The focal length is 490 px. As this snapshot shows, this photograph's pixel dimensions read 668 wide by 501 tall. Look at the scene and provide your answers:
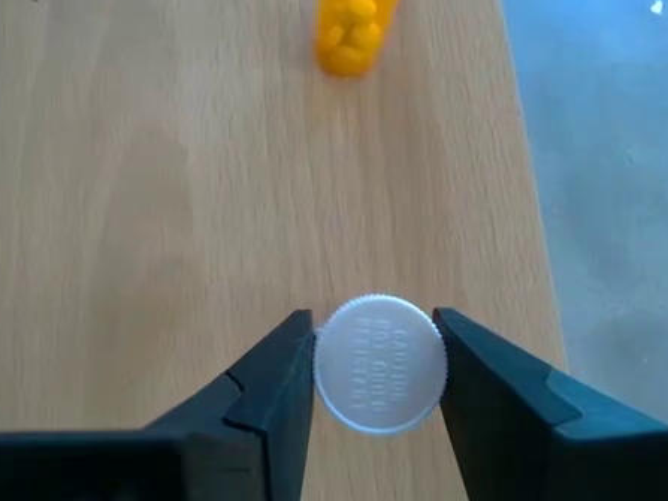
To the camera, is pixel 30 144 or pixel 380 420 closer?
pixel 380 420

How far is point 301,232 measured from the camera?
156mm

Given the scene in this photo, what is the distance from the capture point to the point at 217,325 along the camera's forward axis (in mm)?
150

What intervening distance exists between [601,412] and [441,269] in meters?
0.100

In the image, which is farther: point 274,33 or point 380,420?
point 274,33

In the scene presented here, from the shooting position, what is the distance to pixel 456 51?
168 millimetres

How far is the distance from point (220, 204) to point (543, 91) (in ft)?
3.860

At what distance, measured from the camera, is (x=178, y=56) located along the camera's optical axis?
0.157m

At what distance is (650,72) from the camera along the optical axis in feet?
3.844

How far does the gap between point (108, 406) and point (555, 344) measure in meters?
0.144

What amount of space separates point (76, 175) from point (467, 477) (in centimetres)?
13.6

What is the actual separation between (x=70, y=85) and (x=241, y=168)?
59 millimetres

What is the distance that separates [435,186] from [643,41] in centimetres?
134.7

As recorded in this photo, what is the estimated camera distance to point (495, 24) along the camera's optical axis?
171 mm

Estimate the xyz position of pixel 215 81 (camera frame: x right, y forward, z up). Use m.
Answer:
(-0.039, 0.157, 0.055)

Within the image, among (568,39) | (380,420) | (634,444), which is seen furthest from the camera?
(568,39)

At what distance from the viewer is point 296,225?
15.6 centimetres

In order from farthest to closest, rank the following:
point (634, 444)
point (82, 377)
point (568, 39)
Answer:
point (568, 39) > point (82, 377) > point (634, 444)

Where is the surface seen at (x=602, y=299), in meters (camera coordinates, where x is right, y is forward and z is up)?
(0.613, 1.097, -0.112)

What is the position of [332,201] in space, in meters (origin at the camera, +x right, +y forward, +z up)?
(-0.001, 0.158, 0.016)

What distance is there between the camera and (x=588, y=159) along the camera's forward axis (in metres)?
1.134

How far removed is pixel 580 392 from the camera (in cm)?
6.8

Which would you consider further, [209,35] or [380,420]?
[209,35]
